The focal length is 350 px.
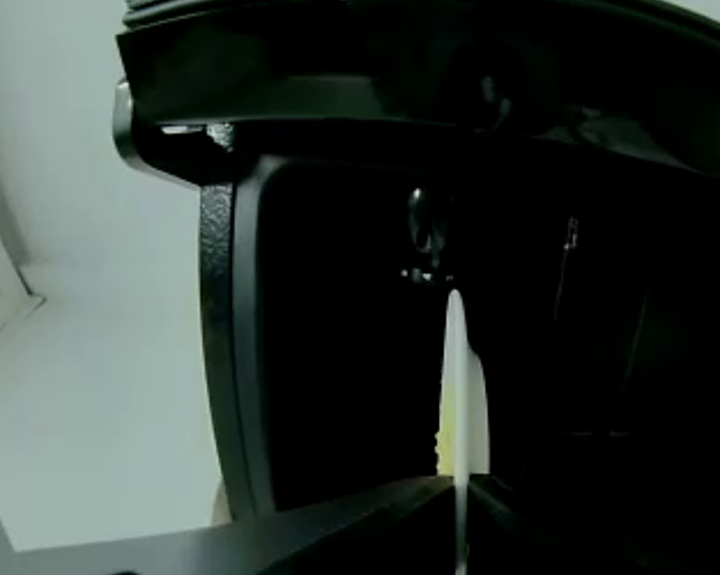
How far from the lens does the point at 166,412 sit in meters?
0.716

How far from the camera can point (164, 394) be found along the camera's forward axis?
70.4 cm

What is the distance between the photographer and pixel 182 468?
740 millimetres

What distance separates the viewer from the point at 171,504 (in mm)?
728
